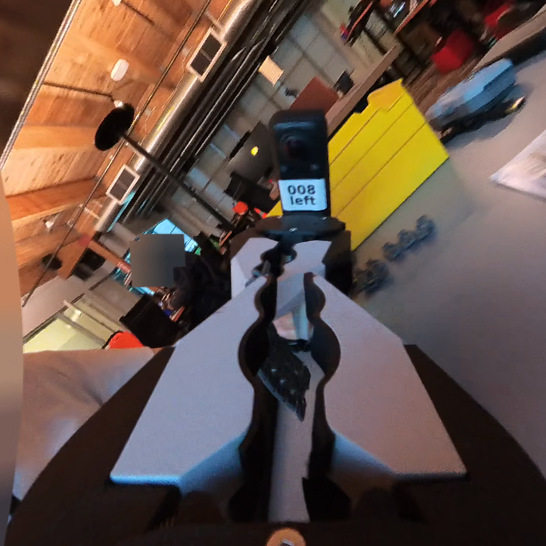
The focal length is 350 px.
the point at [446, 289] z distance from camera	24.8 cm
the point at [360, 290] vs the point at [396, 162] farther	The point at [396, 162]
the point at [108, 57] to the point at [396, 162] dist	555.1 cm
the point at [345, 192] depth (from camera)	43.2 cm
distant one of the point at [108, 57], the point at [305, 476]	The point at [108, 57]
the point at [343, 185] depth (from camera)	42.8 cm
